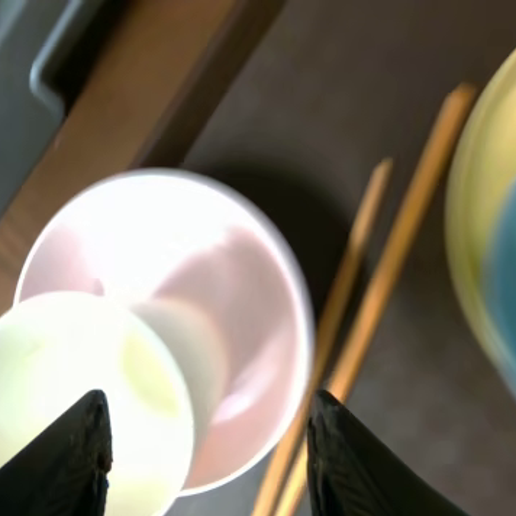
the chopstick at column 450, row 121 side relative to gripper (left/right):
Right
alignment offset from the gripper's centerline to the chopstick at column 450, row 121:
9.9 cm to the right, then 4.3 cm up
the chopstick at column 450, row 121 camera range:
18.9 cm
